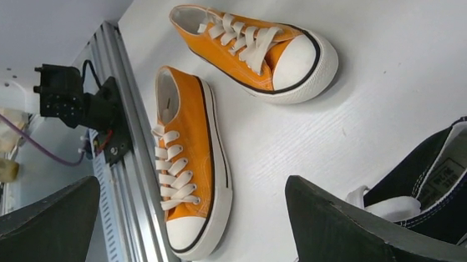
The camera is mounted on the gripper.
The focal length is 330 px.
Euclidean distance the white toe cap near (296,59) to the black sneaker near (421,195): 169 mm.
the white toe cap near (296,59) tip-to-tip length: 59 mm.
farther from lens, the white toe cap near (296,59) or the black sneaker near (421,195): The white toe cap.
